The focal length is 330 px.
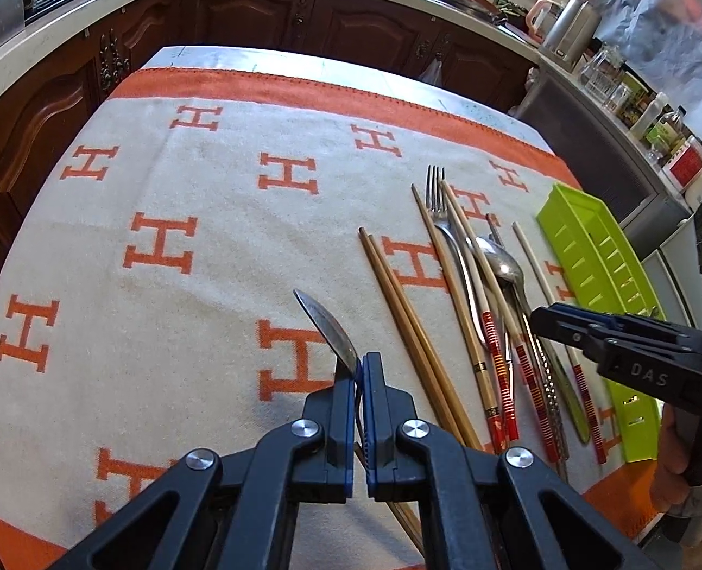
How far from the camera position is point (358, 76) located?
0.40 meters

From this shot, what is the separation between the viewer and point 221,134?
0.832 ft

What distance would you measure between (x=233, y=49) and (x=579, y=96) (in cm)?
87.2

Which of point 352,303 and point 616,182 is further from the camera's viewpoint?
point 616,182

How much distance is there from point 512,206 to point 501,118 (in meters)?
0.28

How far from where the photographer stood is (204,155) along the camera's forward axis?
0.770 feet

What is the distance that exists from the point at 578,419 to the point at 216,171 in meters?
0.34

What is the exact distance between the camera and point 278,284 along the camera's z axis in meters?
0.20

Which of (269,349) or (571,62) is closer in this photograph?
(269,349)

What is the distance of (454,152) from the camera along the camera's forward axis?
1.126ft

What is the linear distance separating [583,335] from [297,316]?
16.9cm

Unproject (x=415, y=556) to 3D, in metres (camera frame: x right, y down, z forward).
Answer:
(0.034, 0.144, 0.130)

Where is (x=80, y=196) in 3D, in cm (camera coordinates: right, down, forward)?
(-20.2, -6.5, 18.1)

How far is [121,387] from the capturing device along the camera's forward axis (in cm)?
13.6

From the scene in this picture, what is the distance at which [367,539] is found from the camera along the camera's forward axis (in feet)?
0.43

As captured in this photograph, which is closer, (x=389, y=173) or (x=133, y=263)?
(x=133, y=263)

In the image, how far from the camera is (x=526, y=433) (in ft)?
0.61
